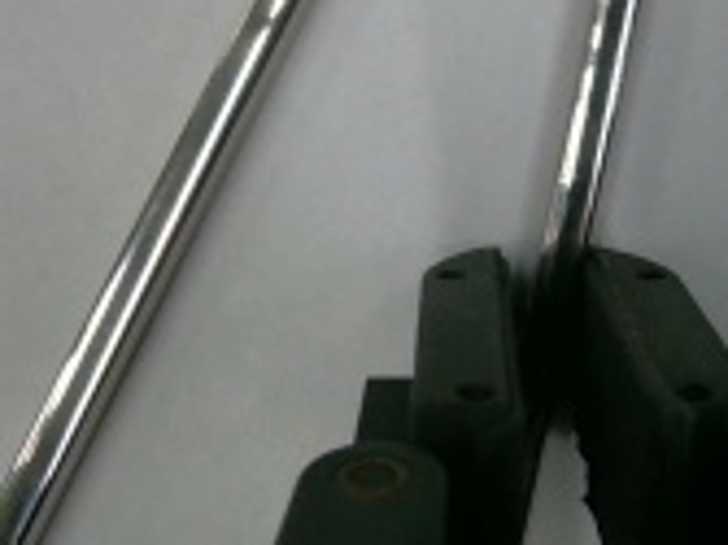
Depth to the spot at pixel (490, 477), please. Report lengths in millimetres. 70 mm.
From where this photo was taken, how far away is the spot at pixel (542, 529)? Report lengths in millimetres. 111 mm.
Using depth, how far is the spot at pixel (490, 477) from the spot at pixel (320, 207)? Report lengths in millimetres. 45 mm.
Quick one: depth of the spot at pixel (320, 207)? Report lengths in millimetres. 106 mm.
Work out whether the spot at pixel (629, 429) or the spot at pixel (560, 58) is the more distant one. The spot at pixel (560, 58).
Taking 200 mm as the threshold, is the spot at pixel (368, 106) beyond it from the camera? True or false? False.
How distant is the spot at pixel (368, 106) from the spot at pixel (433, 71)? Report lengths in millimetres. 8 mm.
